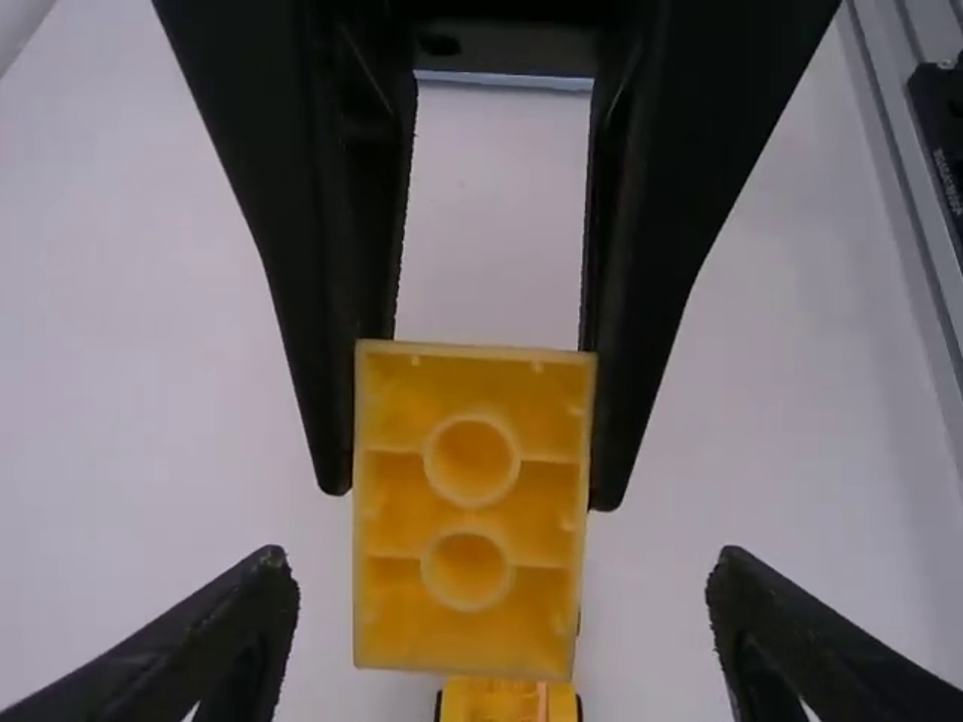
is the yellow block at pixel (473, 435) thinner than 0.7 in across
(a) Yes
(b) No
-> (b) No
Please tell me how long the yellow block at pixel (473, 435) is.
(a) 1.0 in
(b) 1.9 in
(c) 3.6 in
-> (b) 1.9 in
